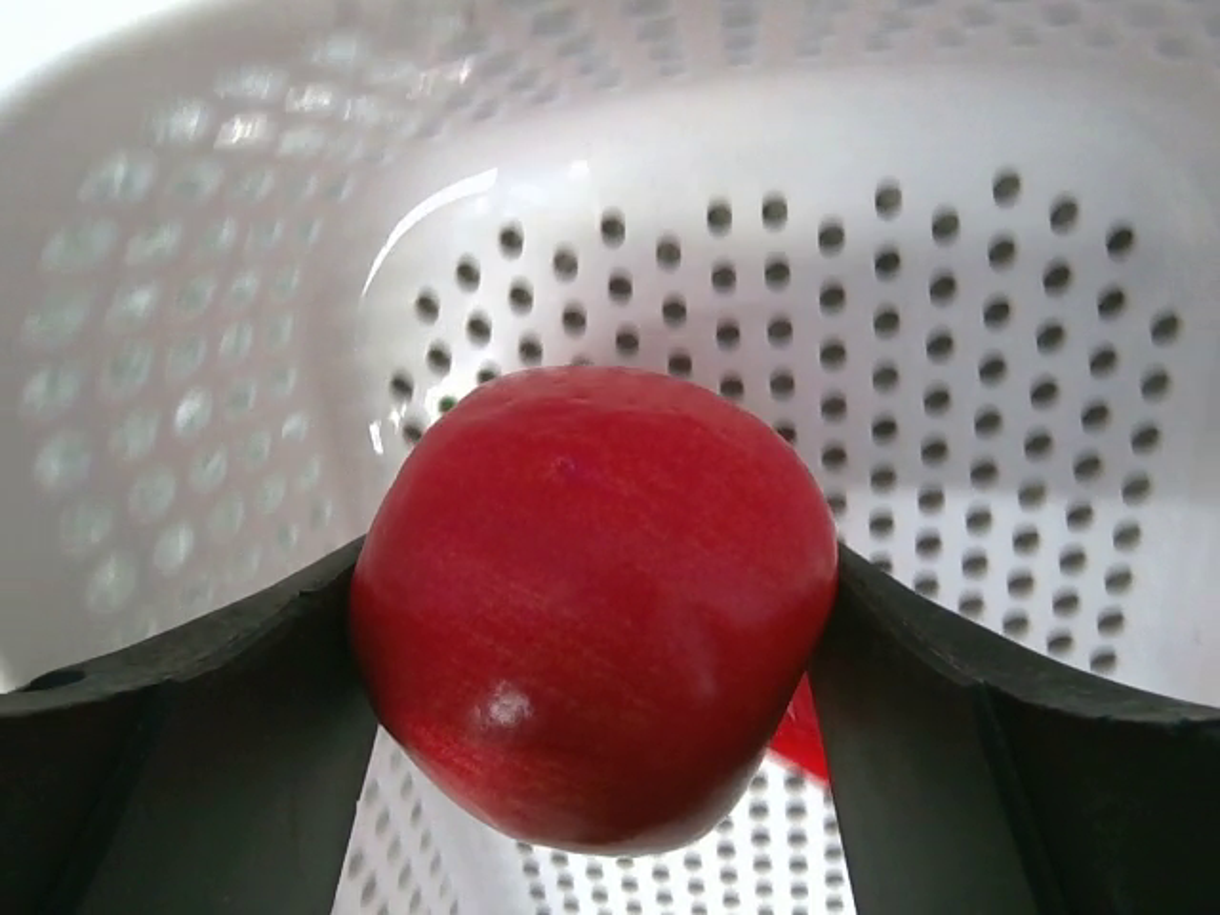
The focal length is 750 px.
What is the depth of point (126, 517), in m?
0.12
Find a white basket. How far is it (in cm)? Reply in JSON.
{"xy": [908, 223], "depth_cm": 14.3}
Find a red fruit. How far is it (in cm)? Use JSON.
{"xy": [595, 582], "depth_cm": 9.1}
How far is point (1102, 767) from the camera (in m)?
0.05
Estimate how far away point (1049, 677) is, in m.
0.08
